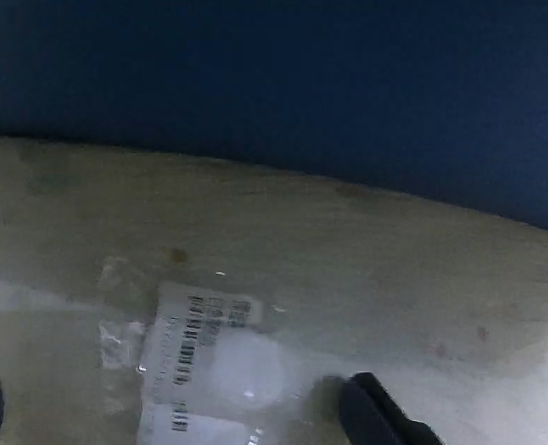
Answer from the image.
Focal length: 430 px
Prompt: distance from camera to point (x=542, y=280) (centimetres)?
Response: 12.9 centimetres

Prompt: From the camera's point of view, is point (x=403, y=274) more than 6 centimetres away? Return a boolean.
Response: true

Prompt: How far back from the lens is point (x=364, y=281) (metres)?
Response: 0.125 metres

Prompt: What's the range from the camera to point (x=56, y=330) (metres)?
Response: 0.116 metres

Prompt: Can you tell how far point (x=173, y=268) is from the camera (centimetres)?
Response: 12.4 centimetres

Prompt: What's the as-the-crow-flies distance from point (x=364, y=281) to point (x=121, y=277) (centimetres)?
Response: 7.2 centimetres

